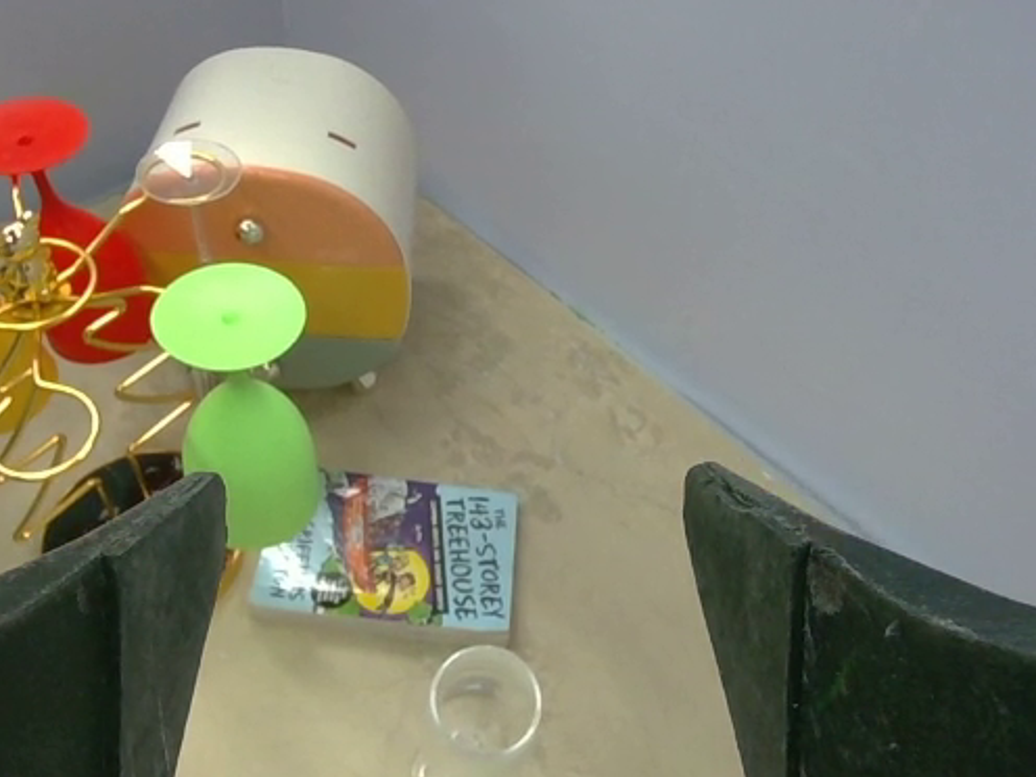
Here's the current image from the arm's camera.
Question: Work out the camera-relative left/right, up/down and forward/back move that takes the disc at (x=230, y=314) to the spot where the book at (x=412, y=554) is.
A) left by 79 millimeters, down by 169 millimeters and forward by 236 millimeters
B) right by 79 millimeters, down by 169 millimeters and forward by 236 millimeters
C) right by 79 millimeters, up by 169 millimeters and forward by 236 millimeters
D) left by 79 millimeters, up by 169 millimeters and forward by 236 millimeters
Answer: B) right by 79 millimeters, down by 169 millimeters and forward by 236 millimeters

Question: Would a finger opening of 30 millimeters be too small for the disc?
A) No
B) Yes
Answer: B) Yes

